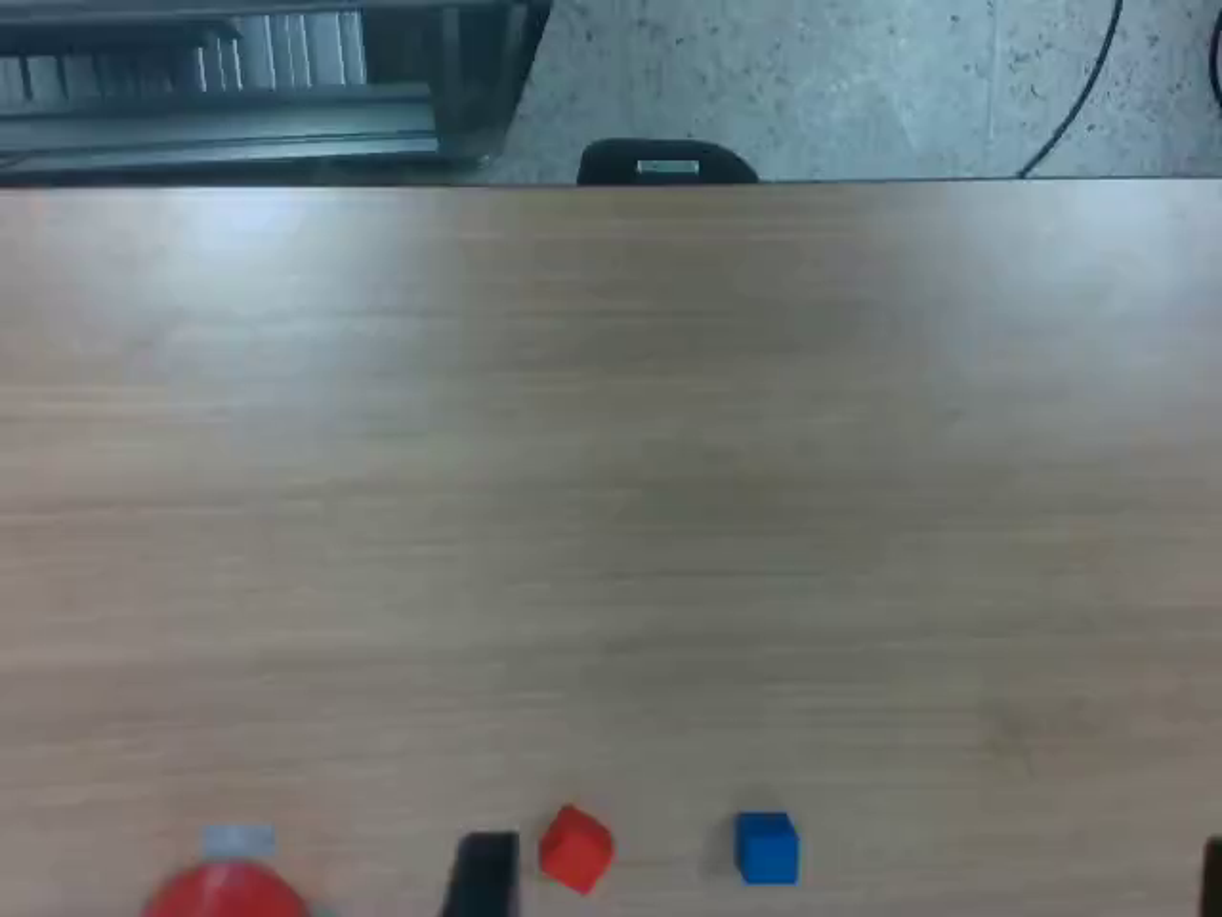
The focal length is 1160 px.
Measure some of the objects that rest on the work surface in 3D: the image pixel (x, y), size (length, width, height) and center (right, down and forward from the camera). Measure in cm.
- red cube: [577, 849], [2.9, 2.7, 2.8], [-1.7, 18.5, 56.0] cm
- blue cube: [766, 843], [2.8, 2.5, 2.5], [7.5, 19.0, 57.5] cm

